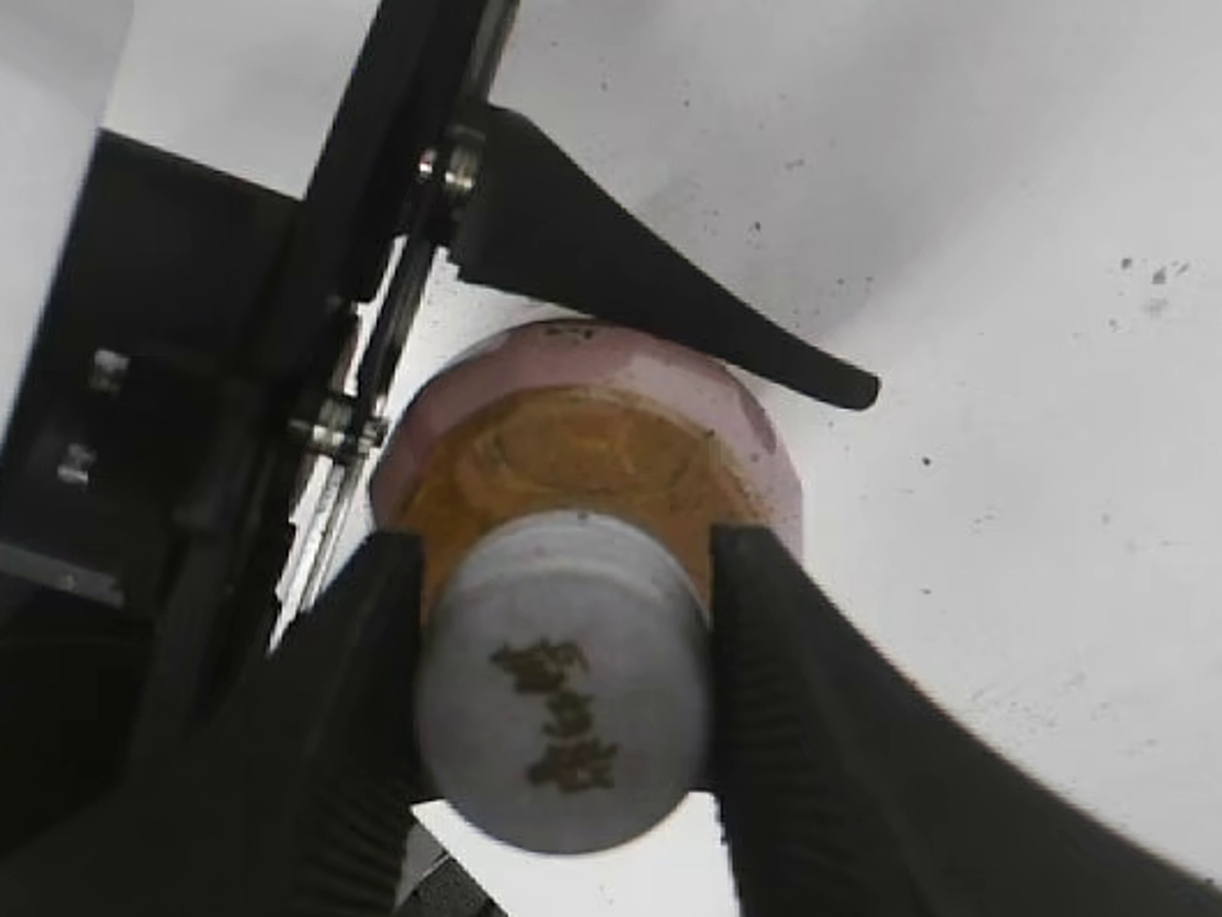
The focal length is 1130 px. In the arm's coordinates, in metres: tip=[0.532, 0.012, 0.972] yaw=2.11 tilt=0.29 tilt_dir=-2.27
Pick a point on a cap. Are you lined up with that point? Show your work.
Cap: pixel (562, 705)
Spot straight below the gripper: (572, 620)
Offset right in the picture ≈ -0.001 m
Offset up in the picture ≈ -0.003 m
Picture right, in the arm's axes = (cos(yaw), sin(yaw)) = (cos(2.11), sin(2.11)) = (-0.513, 0.858)
Picture up, in the arm's axes = (-sin(yaw), cos(yaw)) = (-0.858, -0.513)
Move = offset right * picture right + offset up * picture up = -0.001 * (-0.513, 0.858) + (-0.003) * (-0.858, -0.513) = (0.003, 0.001) m
Target = tip + move = (0.532, 0.012) + (0.003, 0.001) = (0.535, 0.013) m
Length of the move = sqrt(0.003^2 + 0.001^2) = 0.003 m
Lined up (within 0.02 m)? 0.003 < 0.02, so yes
